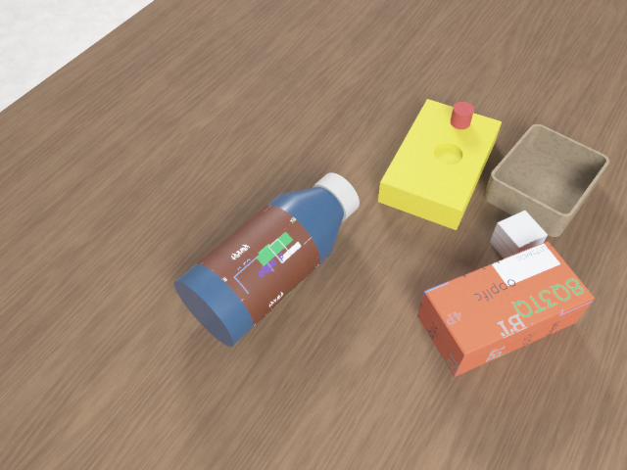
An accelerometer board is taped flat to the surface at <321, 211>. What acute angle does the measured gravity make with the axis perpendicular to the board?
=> 39°
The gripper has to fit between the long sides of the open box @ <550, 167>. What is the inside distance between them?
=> 53 millimetres
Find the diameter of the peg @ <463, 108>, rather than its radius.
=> 15 millimetres
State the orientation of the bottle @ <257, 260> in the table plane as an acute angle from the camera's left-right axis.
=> 48°
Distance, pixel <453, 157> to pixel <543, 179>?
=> 67 millimetres
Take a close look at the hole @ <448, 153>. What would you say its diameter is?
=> 20 millimetres
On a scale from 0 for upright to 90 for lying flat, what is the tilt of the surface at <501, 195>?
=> 0°
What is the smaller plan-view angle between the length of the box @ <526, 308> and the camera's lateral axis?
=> 23°
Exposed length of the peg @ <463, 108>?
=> 13 millimetres
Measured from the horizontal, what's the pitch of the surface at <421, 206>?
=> 90°
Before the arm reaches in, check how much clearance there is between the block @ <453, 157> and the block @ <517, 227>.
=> 23 millimetres
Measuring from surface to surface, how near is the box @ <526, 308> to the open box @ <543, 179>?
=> 30 millimetres
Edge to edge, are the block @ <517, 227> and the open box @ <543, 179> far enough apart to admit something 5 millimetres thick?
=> yes
